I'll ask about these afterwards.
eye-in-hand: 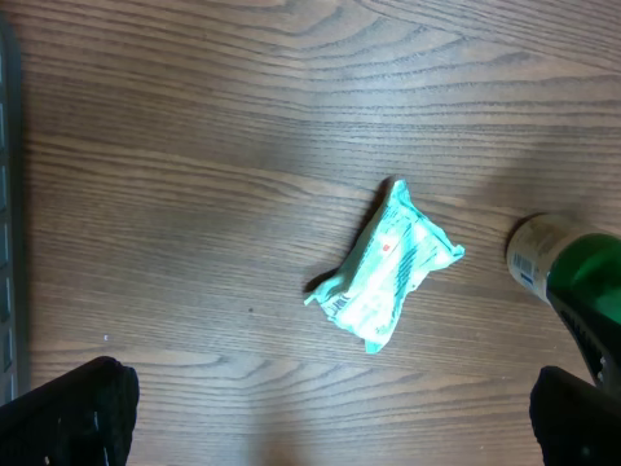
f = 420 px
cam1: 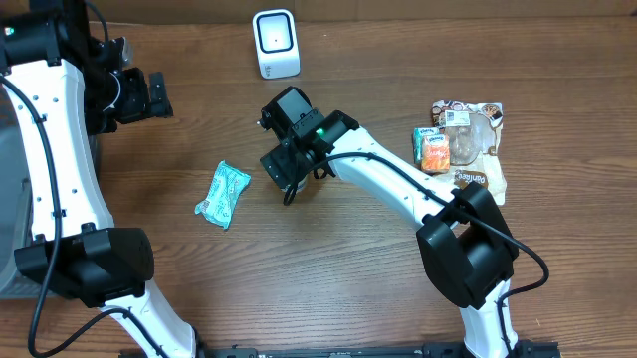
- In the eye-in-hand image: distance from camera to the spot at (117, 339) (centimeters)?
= 34.9
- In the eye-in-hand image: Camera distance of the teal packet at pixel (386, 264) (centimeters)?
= 31.7
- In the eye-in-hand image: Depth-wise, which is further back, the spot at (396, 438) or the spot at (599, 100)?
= spot at (396, 438)
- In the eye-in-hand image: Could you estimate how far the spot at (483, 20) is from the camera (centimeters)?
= 29.8
